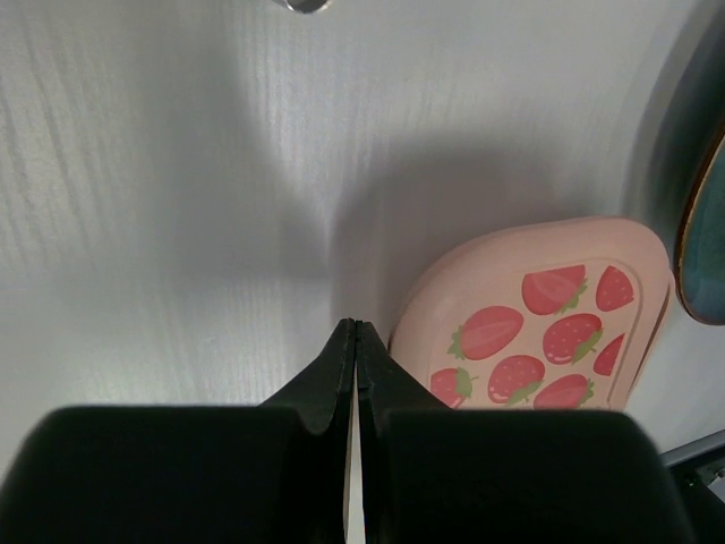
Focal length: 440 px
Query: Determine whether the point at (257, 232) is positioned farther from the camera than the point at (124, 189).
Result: yep
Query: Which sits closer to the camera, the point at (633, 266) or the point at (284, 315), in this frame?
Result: the point at (633, 266)
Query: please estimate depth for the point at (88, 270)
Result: 12.9 centimeters
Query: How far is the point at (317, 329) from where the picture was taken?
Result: 17.4 centimeters
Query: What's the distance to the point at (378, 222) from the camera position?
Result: 15.9 centimeters
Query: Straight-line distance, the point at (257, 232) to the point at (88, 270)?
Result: 5.0 centimeters
